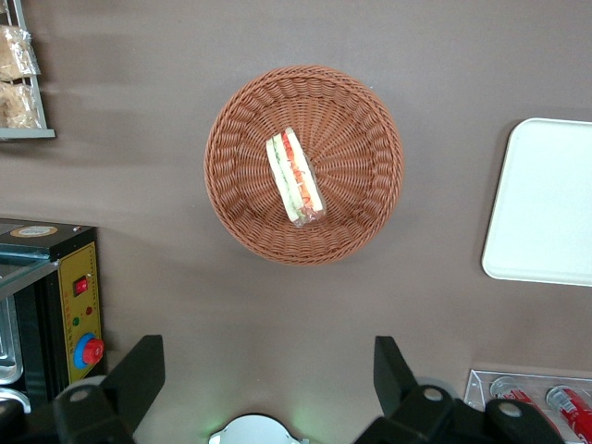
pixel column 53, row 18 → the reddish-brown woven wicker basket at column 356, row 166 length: 51.1 cm.
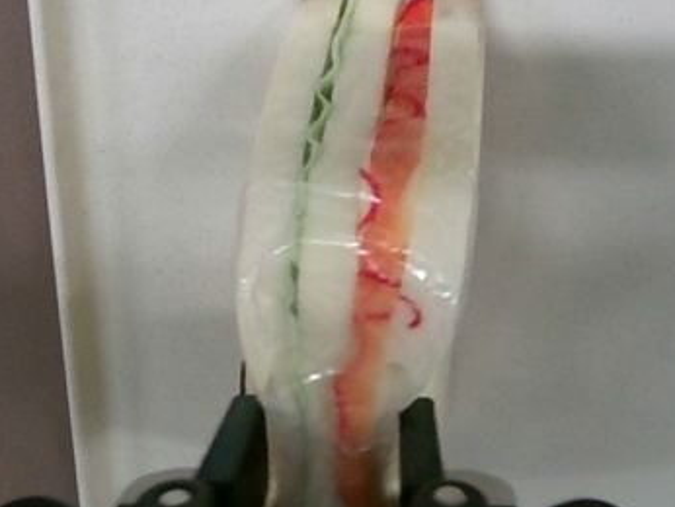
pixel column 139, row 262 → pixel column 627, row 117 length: 14.6 cm.
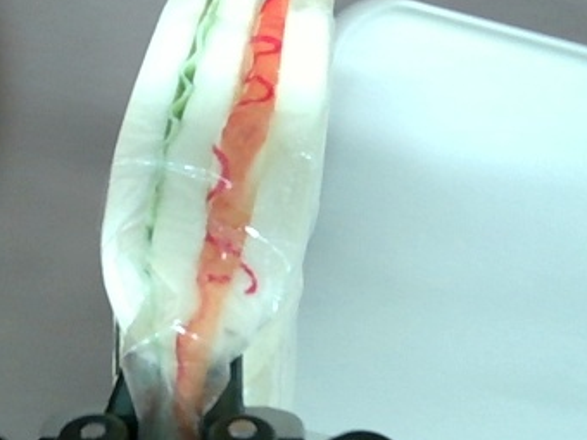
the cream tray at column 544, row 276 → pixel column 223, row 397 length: 28.4 cm.
